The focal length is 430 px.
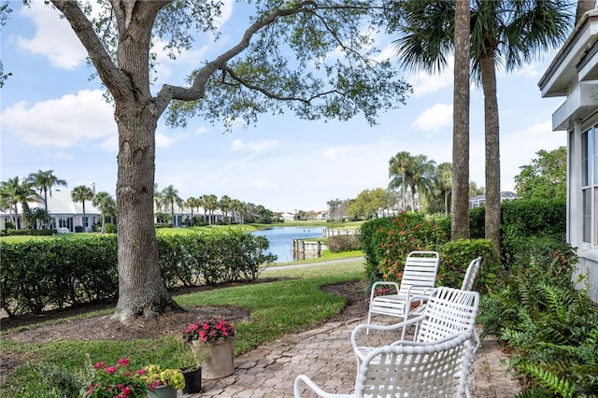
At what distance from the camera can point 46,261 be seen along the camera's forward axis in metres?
8.00

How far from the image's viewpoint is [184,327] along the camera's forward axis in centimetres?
589

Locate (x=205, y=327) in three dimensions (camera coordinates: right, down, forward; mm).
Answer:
(-875, 1197, 4035)

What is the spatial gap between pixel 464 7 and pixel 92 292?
357 inches

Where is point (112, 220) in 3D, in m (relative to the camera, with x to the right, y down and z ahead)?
(-29.65, 3.34, 68.88)

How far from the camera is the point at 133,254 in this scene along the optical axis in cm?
624

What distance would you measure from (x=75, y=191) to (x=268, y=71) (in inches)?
2217

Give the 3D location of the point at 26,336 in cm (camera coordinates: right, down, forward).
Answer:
(-375, 190, 596)

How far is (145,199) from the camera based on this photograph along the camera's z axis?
6.40 m

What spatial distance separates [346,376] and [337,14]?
9051 mm

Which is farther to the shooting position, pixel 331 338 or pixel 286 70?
pixel 286 70

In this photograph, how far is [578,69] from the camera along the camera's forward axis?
5.21 meters

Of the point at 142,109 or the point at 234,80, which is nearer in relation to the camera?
the point at 142,109

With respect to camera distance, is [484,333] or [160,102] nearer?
[484,333]

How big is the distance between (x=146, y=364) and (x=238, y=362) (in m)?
0.93

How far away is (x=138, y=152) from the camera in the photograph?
6316 mm

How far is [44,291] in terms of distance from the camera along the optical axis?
26.6 feet

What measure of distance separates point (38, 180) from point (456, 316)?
66.1 meters

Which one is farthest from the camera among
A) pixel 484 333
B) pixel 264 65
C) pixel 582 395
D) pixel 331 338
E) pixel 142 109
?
pixel 264 65

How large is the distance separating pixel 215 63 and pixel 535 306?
281 inches

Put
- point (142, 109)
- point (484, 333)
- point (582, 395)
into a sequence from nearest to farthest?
point (582, 395) < point (484, 333) < point (142, 109)

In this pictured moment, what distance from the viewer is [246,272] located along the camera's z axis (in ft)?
38.2

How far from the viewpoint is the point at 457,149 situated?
297 inches
